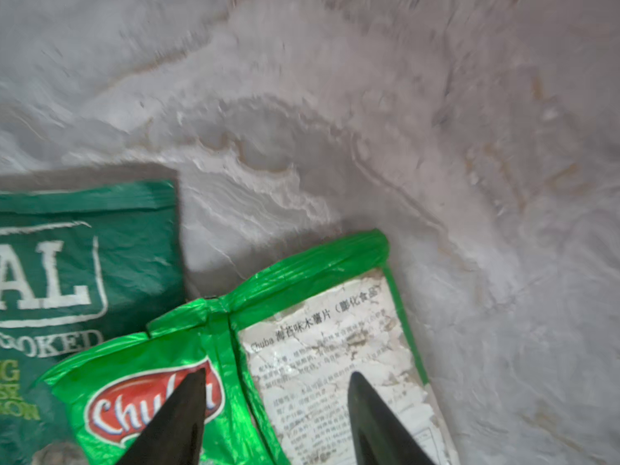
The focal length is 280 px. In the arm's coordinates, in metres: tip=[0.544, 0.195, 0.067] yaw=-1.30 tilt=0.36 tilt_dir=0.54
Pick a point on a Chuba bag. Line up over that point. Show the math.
Chuba bag: at (308, 340)
Going straight down, the gripper lands at: (285, 343)
Gap right in the picture ≈ 0.010 m
Gap up in the picture ≈ 0.002 m
Picture right, in the arm's axes = (cos(yaw), sin(yaw)) = (cos(-1.30), sin(-1.30)) = (0.267, -0.964)
Picture up, in the arm's axes = (-sin(yaw), cos(yaw)) = (0.964, 0.267)
Move = gap right · picture right + gap up · picture up = 0.010 · (0.267, -0.964) + 0.002 · (0.964, 0.267) = (0.005, -0.009) m
New position = tip + move = (0.544, 0.195) + (0.005, -0.009) = (0.549, 0.186) m
Length of the move = √(0.005² + (-0.009)²) = 0.010 m
Already lined up (within 0.02 m)? 0.010 < 0.02, so yes
